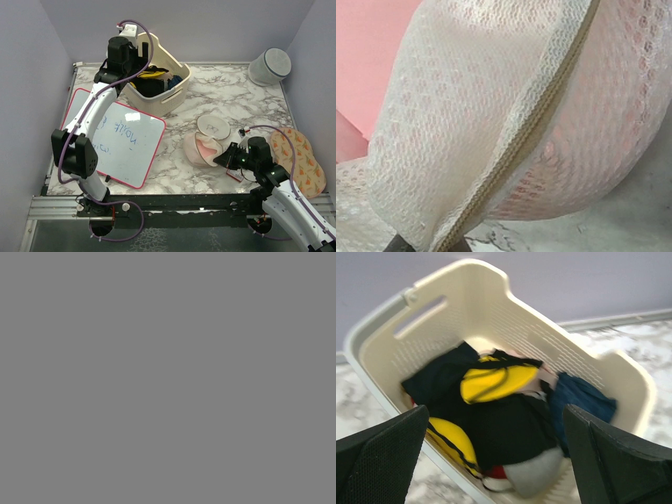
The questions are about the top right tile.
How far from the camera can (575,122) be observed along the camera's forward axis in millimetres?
133

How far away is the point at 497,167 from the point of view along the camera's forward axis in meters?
0.109

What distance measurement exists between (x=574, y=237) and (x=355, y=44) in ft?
0.376

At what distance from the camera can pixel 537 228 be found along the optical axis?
21.7 cm

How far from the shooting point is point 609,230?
0.198m

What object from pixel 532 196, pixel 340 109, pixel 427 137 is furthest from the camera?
pixel 340 109

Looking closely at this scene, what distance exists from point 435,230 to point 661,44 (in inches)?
3.06

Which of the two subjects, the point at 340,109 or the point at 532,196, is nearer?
the point at 532,196

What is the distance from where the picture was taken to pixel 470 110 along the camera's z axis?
11.1 cm

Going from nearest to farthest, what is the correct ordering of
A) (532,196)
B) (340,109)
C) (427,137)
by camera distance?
(427,137), (532,196), (340,109)

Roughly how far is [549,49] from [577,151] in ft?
0.121

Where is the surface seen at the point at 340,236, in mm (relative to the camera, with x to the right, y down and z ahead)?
(-51, 34, 149)

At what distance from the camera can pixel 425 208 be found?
0.114 m

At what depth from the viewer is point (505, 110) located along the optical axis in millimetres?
110

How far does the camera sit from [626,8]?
0.134 m

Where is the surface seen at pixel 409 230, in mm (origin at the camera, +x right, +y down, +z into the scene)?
(-22, 25, 116)

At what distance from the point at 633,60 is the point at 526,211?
0.051 meters

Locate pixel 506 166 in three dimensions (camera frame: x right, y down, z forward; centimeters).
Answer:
(0.0, 0.9, 11.0)

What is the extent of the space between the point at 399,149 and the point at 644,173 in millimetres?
107

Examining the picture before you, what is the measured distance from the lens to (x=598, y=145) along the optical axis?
14.0 cm

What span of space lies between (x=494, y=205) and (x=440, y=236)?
0.014 m
